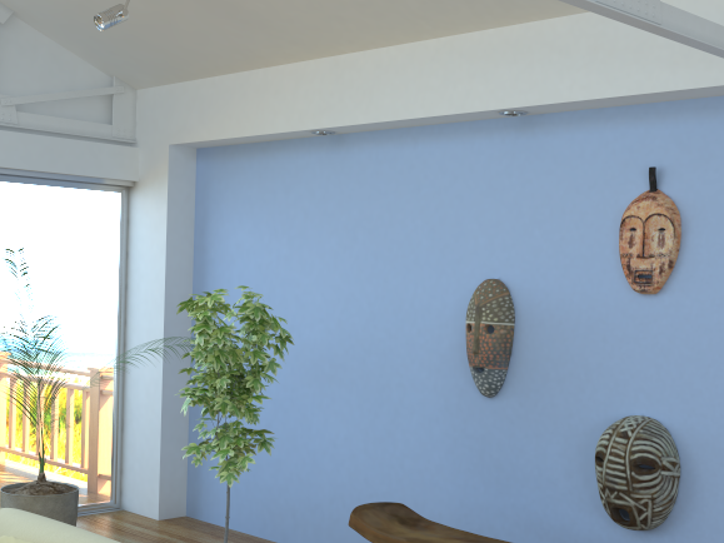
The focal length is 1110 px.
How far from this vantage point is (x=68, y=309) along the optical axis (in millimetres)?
6490

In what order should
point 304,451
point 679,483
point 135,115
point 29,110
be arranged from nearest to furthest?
1. point 679,483
2. point 304,451
3. point 29,110
4. point 135,115

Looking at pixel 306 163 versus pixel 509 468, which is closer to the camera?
pixel 509 468

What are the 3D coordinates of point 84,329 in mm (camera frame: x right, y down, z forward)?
(-1651, 347, 6568)

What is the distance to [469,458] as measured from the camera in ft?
16.7

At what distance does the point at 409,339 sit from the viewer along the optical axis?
212 inches

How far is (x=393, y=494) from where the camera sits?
5.42 m

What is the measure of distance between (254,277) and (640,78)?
8.68 feet

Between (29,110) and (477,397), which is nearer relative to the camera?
(477,397)

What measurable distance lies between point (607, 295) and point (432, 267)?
38.1 inches

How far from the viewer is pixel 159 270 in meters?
6.51

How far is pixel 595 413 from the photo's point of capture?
4631mm

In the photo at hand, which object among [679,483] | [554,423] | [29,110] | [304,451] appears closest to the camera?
[679,483]

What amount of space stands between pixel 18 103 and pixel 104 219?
0.87 m

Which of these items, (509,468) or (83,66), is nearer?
(509,468)

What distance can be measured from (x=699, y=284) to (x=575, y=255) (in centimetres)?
58

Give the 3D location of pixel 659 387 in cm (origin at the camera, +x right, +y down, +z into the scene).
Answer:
(119, 46, 443)

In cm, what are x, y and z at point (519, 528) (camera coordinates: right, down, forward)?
(70, 114, 488)

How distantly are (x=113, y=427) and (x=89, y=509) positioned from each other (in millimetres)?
511

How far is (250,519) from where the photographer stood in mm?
6176

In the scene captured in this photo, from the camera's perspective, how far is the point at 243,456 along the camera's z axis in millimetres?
4719

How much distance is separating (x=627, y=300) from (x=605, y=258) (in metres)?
0.20

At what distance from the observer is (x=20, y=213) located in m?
6.27
